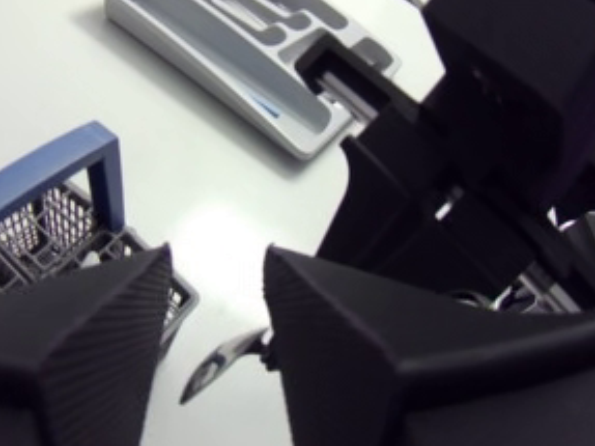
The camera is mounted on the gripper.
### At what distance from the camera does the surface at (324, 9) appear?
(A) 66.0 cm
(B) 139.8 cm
(A)

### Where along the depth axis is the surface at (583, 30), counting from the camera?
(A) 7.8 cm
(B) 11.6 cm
(A)

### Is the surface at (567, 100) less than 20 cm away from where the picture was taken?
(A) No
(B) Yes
(B)

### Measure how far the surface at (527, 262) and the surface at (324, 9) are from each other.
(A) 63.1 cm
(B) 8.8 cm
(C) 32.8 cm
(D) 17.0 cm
(A)

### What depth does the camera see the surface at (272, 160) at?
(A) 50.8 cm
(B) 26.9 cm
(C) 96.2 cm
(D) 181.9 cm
(A)

